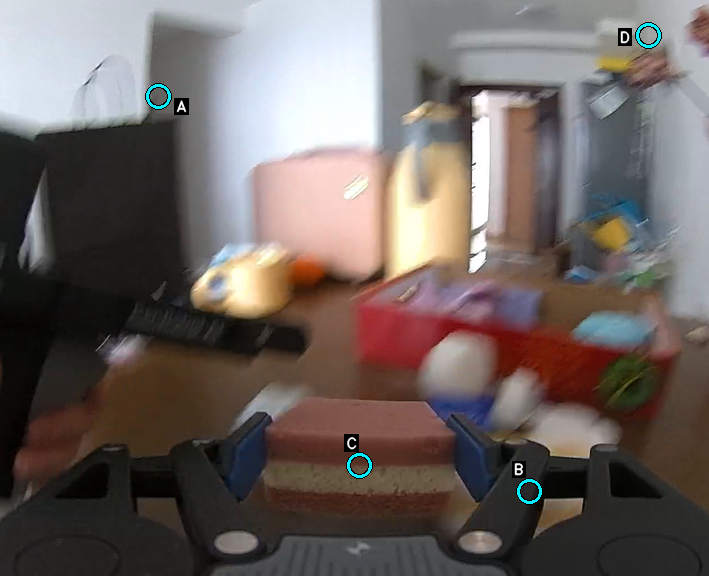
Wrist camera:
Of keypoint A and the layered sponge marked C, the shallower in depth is the layered sponge marked C.
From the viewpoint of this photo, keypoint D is 1958mm away.
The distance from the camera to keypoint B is 72mm.
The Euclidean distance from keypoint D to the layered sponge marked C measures 3332mm.
